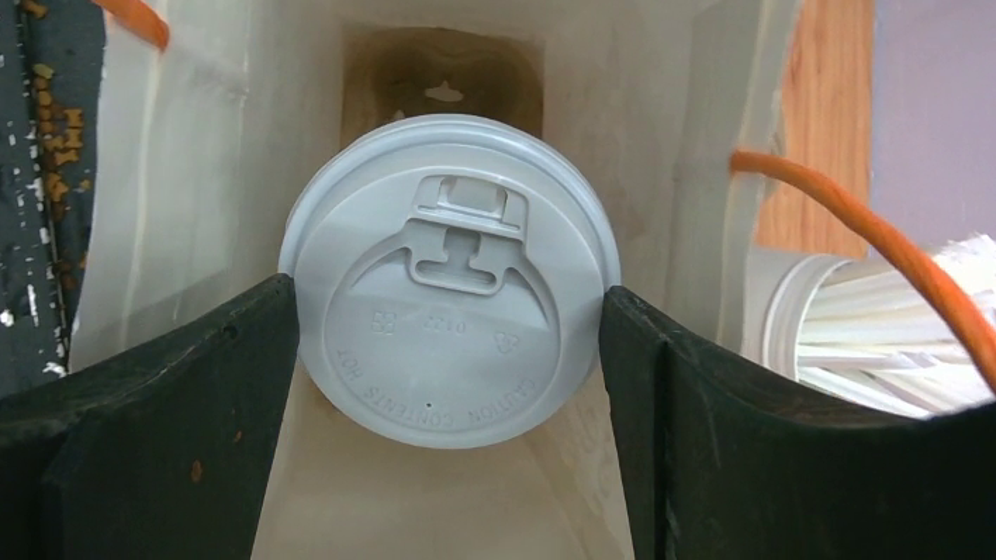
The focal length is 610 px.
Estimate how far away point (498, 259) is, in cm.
14.1
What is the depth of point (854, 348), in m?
0.357
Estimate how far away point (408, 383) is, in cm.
15.2
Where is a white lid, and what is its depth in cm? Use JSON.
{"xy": [450, 256], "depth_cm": 14.3}
